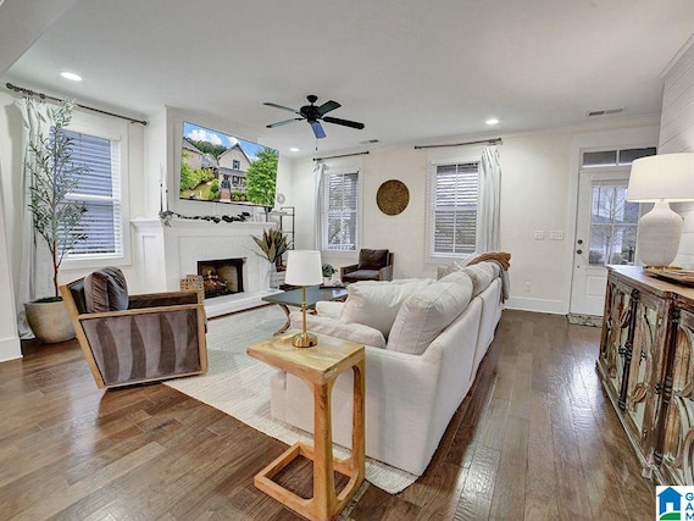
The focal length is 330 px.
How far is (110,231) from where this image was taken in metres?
4.25

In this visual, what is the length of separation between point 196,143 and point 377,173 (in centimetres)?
292

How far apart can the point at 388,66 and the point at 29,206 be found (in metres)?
3.82

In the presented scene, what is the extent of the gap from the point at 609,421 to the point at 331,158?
18.3 feet

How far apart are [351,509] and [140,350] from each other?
1.90 metres

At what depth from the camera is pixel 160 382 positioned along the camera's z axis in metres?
2.57

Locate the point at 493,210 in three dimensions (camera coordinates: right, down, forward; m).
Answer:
(2.18, -0.74, 4.79)

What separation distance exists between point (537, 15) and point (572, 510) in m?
2.89

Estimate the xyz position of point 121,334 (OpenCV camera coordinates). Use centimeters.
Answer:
(-159, 53, 238)

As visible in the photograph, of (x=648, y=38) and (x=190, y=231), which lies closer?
(x=648, y=38)

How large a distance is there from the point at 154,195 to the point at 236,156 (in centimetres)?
120

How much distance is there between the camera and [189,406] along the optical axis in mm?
2220

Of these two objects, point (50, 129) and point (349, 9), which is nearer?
point (349, 9)

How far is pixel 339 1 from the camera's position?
2.15m

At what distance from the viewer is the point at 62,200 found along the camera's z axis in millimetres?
3795

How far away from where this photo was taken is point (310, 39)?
8.51 ft

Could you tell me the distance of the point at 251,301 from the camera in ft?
16.1

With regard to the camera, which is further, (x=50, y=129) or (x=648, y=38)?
(x=50, y=129)

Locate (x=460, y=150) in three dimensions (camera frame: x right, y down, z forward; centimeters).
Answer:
(179, -173, 509)

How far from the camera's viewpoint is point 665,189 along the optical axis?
2.05 metres

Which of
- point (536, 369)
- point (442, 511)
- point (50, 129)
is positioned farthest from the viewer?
point (50, 129)

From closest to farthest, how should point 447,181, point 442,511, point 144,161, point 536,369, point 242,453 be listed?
point 442,511, point 242,453, point 536,369, point 144,161, point 447,181

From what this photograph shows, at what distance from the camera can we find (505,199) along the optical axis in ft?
15.9
